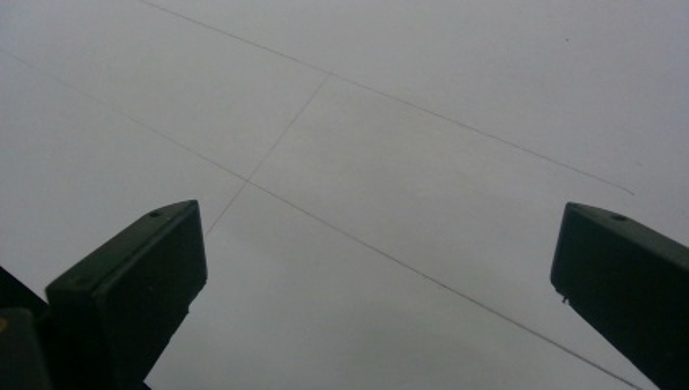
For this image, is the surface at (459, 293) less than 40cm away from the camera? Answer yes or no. Yes.
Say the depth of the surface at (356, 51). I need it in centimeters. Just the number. 24.3
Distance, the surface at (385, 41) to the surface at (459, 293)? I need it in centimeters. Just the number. 17.3
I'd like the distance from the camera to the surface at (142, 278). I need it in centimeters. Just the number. 6.6
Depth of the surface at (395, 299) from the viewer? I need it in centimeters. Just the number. 17.2
